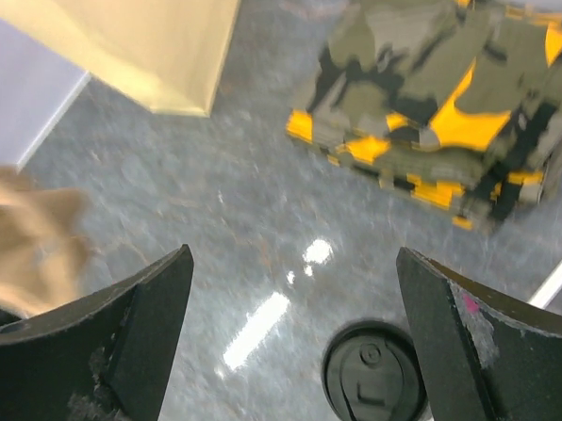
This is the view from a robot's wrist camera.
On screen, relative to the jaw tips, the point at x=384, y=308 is lower.
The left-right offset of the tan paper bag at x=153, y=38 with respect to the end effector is 160 mm to the left.
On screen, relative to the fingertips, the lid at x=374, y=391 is lower.
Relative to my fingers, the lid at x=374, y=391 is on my right.
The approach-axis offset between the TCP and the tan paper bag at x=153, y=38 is 333 mm.
